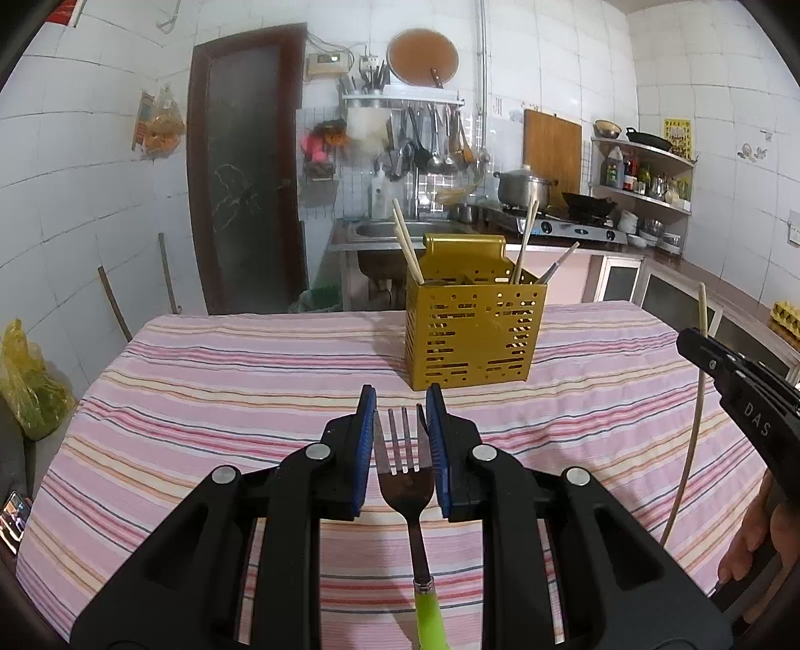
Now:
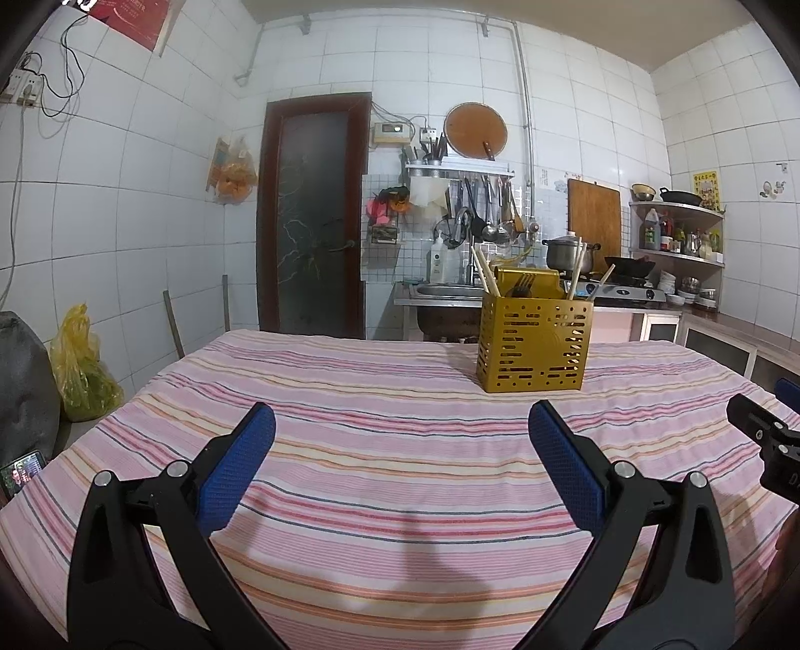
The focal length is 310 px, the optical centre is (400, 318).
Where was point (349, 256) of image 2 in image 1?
[285, 196]
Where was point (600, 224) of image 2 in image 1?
[558, 156]
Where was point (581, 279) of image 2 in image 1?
[537, 215]
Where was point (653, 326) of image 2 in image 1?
[612, 269]
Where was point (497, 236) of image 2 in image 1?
[444, 167]
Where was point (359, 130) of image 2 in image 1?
[292, 64]
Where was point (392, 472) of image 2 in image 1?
hidden
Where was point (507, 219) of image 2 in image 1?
[455, 149]
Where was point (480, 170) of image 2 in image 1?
[426, 98]
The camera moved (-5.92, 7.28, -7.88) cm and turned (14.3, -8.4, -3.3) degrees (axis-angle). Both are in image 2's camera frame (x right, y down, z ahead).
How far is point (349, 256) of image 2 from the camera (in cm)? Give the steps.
Same point in image 1: (285, 196)
Lens distortion: too large to triangulate
Estimated depth ≈ 168.5 cm
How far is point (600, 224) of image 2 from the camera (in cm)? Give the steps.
Same point in image 1: (558, 156)
Lens distortion: too large to triangulate
Estimated depth ≈ 159.3 cm
